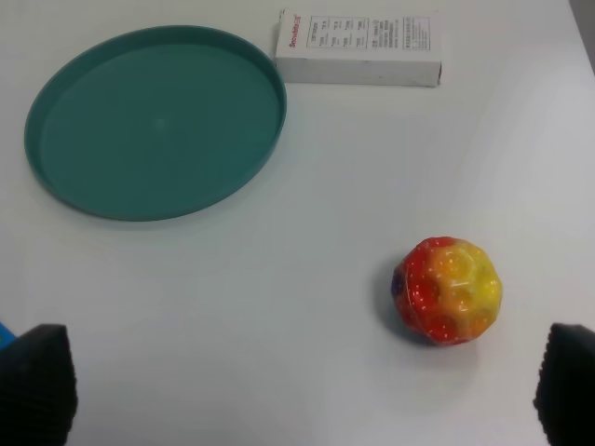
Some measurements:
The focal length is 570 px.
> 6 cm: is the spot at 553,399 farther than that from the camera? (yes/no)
Yes
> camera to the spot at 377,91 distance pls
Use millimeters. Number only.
530
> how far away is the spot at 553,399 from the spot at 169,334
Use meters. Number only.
0.316
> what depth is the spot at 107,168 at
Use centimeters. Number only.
48.4
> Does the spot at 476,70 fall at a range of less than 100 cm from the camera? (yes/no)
Yes
